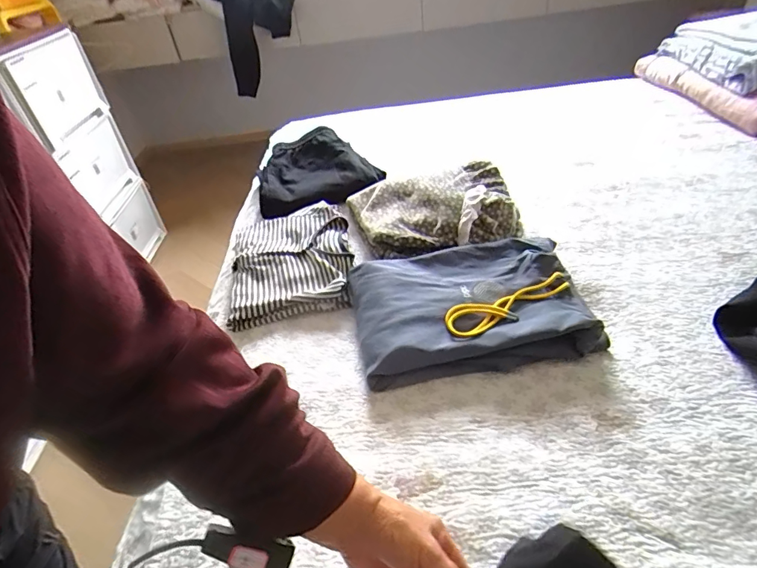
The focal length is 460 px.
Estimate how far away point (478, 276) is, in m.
0.651
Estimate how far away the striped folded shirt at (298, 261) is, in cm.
82.2
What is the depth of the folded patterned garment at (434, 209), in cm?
85.7
